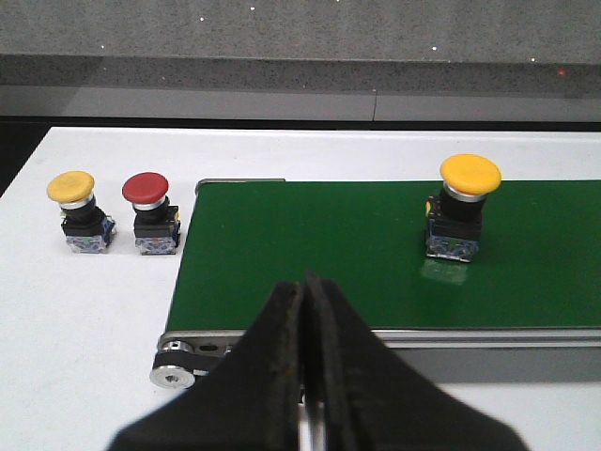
gripper opening for the red mushroom-head button (centimeters)	3.7
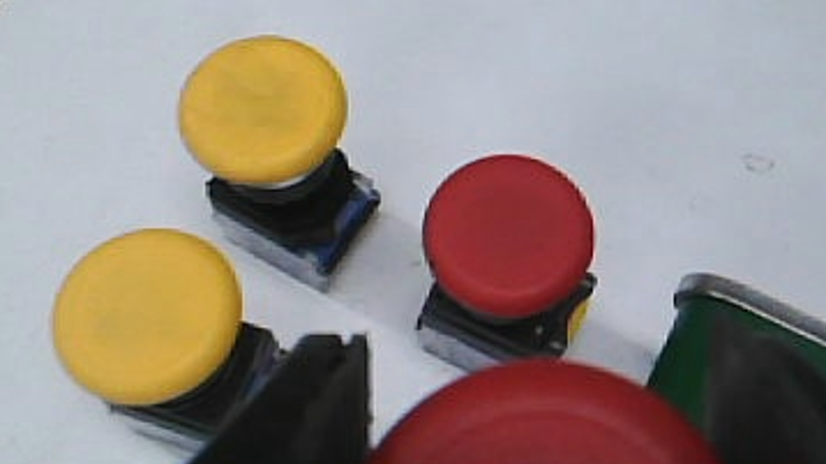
gripper opening for the red button at pixel (508,225) (centimeters)	3.6
